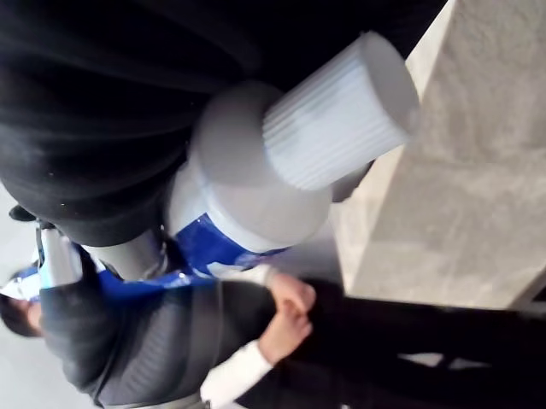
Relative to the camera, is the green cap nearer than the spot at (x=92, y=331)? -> I don't see the green cap anywhere in the frame.
